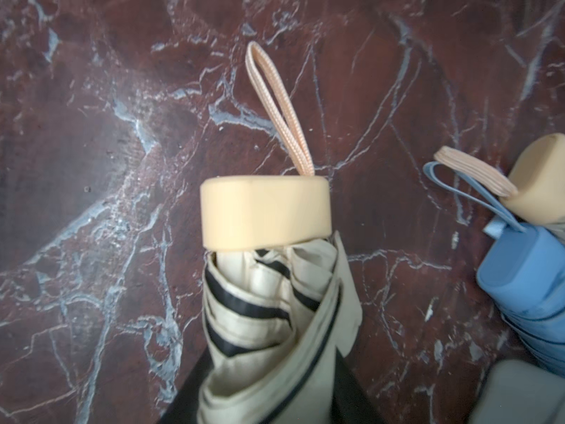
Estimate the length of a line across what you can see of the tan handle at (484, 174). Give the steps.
Real size ≈ 5.7 cm
Edges: (439, 149), (517, 193)
Size in the image = √((517 − 439)² + (193 − 149)²) = 90 px
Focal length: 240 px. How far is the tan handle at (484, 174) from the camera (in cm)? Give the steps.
Distance from the camera = focal length × real size / size in the image = 240 × 5.7 / 90 = 15.2 cm
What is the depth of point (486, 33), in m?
0.170
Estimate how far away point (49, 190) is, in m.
0.127
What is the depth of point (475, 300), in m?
0.174
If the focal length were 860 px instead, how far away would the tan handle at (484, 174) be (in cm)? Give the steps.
Distance from the camera = focal length × real size / size in the image = 860 × 5.7 / 90 = 54.5 cm
